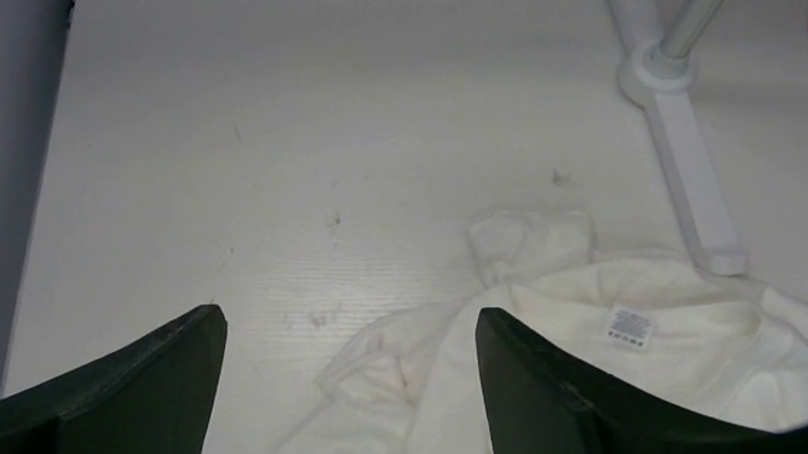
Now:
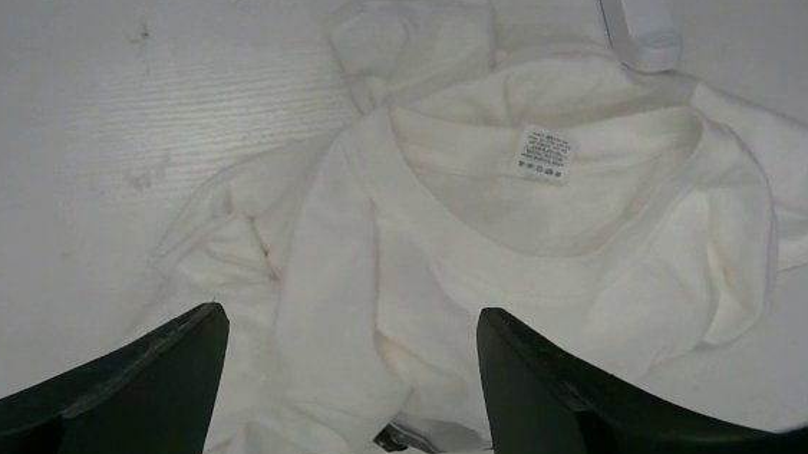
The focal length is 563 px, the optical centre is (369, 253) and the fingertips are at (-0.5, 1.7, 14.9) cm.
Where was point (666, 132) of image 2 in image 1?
[733, 321]
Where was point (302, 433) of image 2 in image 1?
out of view
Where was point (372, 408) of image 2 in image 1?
out of view
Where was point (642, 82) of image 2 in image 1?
[713, 281]
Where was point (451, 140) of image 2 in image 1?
[555, 311]
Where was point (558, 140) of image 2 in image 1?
[641, 318]
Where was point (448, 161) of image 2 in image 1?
[552, 327]
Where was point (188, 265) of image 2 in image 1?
[347, 384]
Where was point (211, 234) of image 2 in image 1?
[366, 364]
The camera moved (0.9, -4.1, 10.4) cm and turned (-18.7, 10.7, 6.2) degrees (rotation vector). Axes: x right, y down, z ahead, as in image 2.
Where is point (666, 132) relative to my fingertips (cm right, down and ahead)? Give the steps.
Match in image 1: (733, 321)
Lens distortion: small
Without the rotation = (733, 321) rotated by (18.7, -10.7, -6.2) degrees = (600, 105)
Shift in x = 600 - 666 = -66 px
Pixels from centre = 600 - 369 = 231 px
Depth = (focal length · move right - pixels from centre · move ahead) / shift = (563 · 0.9 - 231 · 10.4) / (-66) = (506.7 - 2402.4) / (-66) = -1895.7 / (-66) = 28.7 cm
Right of the camera ≈ 15.4 cm
Down from the camera ≈ -6.2 cm
Offset = (right, down, depth) - fingertips = (15.4, -6.2, 28.7) - (-0.5, 1.7, 14.9) = (15.9, -7.9, 13.8) cm
Between the fingers? no
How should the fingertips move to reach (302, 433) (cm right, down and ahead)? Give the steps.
Match in image 1: out of view, so can't triangulate
Estimated depth ≈ 29.3 cm
Right of the camera = (x - centre x) · depth / focal length = (302 - 369) · 29.3 / 563 = -3.5 cm
Down from the camera = (y - centre y) · depth / focal length = (433 - 253) · 29.3 / 563 = 9.4 cm
Offset = (right, down, depth) - fingertips = (-3.5, 9.4, 29.3) - (-0.5, 1.7, 14.9) = (-3.0, 7.7, 14.4) cm
Between the fingers? no
